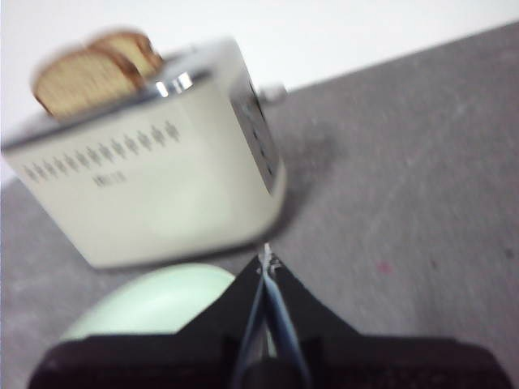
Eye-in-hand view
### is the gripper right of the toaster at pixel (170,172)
Yep

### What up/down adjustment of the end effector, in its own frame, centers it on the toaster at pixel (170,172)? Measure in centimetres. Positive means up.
-2.8

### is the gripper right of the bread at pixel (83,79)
Yep

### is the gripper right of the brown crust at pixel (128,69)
Yep

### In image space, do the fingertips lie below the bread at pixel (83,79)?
Yep

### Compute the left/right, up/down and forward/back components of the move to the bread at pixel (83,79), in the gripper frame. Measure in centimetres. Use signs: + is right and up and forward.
-15.0, 5.1, 20.3

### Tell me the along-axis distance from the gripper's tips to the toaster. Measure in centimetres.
19.5

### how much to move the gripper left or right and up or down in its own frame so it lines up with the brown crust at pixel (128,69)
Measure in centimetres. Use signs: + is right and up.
-11.2, 5.8

